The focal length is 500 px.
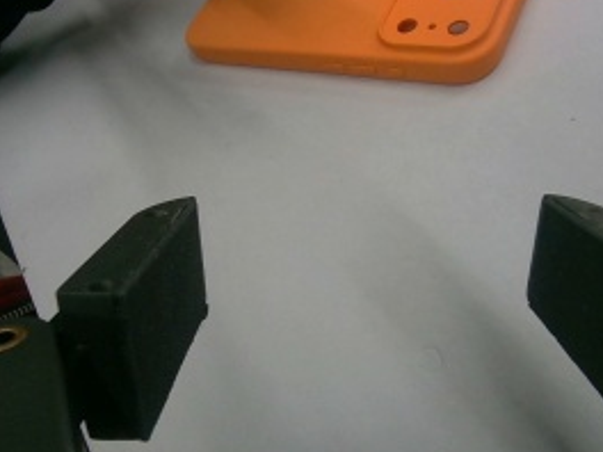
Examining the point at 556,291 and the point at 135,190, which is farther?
the point at 135,190

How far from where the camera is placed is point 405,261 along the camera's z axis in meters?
0.154

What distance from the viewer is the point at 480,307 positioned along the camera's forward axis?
0.451 feet

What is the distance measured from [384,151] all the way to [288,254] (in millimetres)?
51

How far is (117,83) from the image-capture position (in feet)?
0.900

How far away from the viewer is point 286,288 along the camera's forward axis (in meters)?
0.166

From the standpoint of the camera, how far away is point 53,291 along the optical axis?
0.210 m

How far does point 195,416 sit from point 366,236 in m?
0.079

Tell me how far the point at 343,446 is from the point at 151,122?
0.580ft

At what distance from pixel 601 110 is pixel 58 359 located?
0.164 meters

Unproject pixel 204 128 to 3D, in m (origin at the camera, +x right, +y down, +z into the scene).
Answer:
(-0.043, -0.043, 0.225)

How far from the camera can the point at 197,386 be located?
6.32 inches

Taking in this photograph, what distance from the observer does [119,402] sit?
0.075 m

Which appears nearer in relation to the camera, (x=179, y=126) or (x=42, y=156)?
(x=179, y=126)

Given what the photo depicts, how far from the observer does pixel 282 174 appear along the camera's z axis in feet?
0.635

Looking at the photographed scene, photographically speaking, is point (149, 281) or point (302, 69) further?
point (302, 69)

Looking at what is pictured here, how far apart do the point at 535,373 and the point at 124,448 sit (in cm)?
12.7

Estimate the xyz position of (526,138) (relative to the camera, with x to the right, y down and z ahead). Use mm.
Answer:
(74, -29, 159)

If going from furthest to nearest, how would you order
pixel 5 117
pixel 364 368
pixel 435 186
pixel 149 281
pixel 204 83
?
pixel 5 117 > pixel 204 83 > pixel 435 186 > pixel 364 368 > pixel 149 281

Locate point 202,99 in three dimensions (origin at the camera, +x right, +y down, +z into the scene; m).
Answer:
(-0.046, -0.059, 0.237)

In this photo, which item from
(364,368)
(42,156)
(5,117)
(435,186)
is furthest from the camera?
(5,117)

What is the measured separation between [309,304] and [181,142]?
0.108 m

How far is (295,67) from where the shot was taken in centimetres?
21.6
